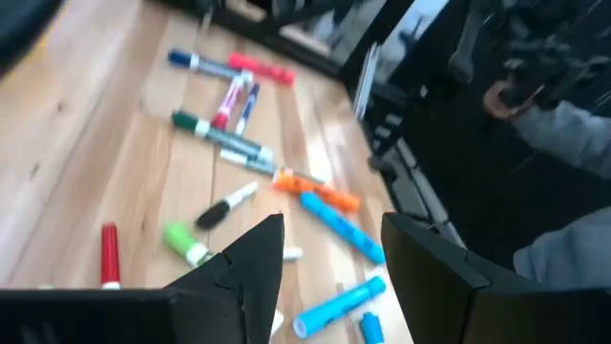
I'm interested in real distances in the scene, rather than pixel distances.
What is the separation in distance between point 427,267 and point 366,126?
21.95 inches

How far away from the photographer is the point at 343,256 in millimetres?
349

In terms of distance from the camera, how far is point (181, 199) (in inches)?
11.43

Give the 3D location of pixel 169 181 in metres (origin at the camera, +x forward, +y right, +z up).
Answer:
(0.296, -0.132, -0.006)

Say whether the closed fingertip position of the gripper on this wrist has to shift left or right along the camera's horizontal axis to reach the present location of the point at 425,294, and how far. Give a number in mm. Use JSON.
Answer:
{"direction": "right", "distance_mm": 19}

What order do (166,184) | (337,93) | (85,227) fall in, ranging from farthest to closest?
(337,93), (166,184), (85,227)

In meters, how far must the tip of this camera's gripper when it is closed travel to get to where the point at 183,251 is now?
0.18

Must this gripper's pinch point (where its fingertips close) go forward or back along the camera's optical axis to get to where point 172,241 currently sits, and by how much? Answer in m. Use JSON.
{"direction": "forward", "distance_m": 0.140}

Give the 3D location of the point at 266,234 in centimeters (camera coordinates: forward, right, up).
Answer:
(8.6, -1.1, -1.6)

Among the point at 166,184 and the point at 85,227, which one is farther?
the point at 166,184

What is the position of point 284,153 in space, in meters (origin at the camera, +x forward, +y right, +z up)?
(0.417, -0.031, 0.029)

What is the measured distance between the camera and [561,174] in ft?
5.59

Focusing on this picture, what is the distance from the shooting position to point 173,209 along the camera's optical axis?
0.28m

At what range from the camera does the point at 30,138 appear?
25.4 centimetres

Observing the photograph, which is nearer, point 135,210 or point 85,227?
point 85,227

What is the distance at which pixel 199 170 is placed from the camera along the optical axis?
0.32m

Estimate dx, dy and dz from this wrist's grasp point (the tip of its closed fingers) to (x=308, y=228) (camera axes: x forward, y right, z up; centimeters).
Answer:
(24.0, -0.9, -4.1)

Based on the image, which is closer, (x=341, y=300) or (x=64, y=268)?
(x=64, y=268)

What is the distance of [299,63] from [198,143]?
367 mm

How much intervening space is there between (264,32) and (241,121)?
0.28 meters

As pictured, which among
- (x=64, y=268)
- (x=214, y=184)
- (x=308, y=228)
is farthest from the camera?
(x=308, y=228)

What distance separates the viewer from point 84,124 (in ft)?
0.94

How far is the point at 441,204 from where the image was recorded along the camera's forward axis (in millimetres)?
2386

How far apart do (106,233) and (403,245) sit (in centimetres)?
22.7

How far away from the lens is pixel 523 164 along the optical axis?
1.91 m

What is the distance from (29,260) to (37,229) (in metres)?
0.02

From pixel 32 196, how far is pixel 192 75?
25.2 centimetres
